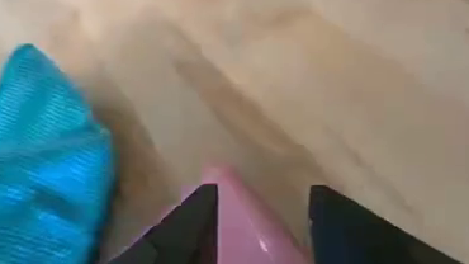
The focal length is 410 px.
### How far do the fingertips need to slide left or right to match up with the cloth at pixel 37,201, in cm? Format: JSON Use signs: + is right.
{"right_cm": -9.5}

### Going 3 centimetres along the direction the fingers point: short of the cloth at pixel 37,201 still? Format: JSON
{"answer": true}

